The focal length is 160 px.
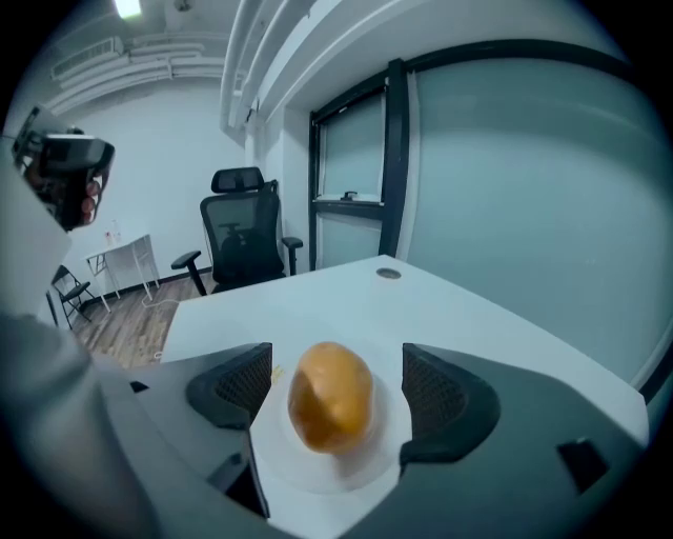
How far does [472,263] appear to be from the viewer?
624 millimetres

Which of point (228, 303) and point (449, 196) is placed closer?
point (228, 303)

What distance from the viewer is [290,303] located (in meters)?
0.301

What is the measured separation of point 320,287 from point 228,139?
100.76 inches

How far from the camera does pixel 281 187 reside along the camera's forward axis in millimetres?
1385

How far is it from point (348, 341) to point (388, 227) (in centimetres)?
78.1

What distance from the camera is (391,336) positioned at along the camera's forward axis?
0.232 m

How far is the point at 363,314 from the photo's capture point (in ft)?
0.919

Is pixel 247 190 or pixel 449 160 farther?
pixel 247 190

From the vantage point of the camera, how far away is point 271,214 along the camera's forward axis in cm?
103.0

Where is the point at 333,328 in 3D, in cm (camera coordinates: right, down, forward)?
(-0.4, 10.0, 24.7)

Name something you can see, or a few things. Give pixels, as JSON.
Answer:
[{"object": "plate", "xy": [314, 467]}, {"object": "roll", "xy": [330, 396]}]

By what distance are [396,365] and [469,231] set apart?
75.0 centimetres

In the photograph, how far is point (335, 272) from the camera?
43.4 centimetres

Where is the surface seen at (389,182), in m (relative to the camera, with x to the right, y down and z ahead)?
(0.291, -0.462, 0.787)

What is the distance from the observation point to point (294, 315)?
0.272m

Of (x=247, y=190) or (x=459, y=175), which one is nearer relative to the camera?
(x=459, y=175)

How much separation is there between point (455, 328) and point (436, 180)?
0.757 m
